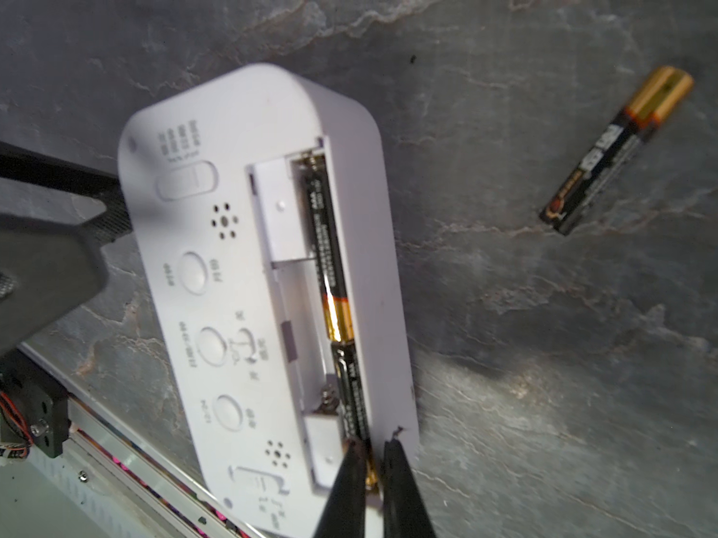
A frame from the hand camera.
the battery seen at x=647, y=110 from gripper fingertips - 114 millimetres
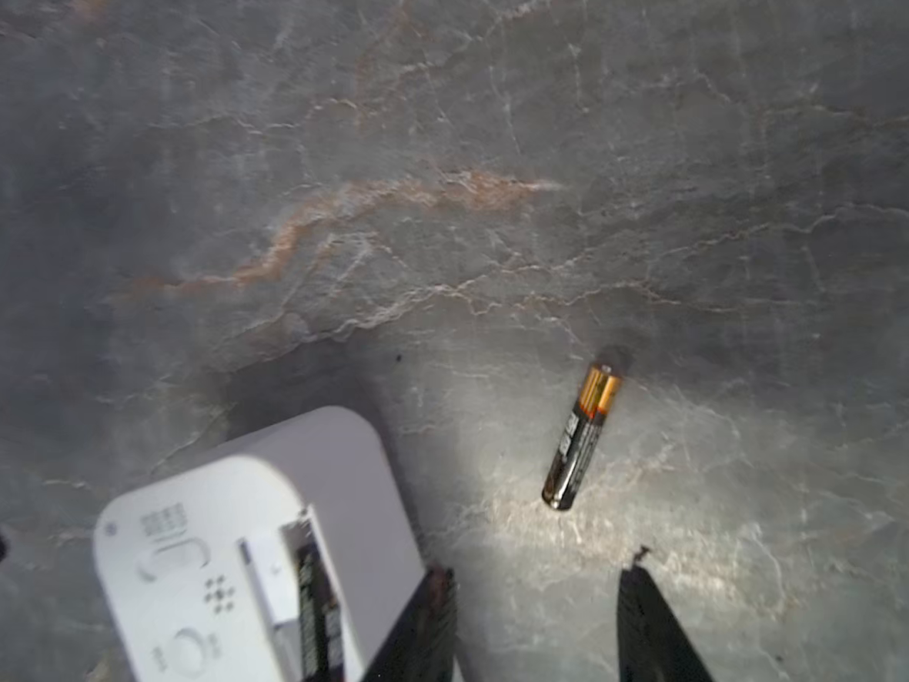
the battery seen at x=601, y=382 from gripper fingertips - 66 millimetres
